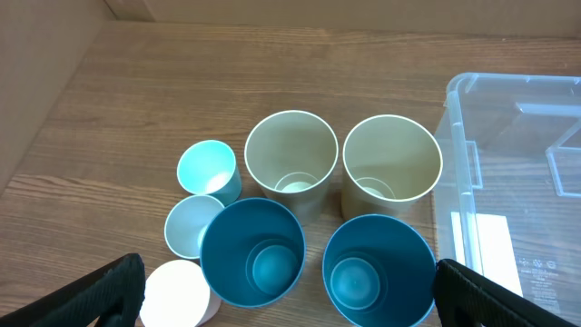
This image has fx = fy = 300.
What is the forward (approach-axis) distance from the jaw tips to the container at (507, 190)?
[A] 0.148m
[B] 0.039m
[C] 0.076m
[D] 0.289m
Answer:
[D] 0.289m
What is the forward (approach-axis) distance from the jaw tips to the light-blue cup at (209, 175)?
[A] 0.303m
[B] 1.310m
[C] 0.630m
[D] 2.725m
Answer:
[A] 0.303m
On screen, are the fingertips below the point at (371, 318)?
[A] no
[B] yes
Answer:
[A] no
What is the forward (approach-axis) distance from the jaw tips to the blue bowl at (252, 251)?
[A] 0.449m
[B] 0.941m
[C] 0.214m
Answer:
[C] 0.214m
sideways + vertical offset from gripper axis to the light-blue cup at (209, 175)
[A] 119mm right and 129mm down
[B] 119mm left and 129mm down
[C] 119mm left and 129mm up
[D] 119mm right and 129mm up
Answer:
[B] 119mm left and 129mm down
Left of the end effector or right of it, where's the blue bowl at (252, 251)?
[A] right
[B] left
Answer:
[B] left
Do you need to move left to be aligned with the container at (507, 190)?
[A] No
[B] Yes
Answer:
[A] No
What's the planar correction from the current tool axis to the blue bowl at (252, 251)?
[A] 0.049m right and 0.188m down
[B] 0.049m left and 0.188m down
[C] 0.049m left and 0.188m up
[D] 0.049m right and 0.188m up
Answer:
[B] 0.049m left and 0.188m down
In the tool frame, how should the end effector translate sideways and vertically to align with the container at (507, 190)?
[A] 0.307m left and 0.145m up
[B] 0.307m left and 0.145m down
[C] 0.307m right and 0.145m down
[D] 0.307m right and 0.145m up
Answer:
[C] 0.307m right and 0.145m down
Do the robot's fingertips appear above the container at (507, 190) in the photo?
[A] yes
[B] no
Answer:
[B] no
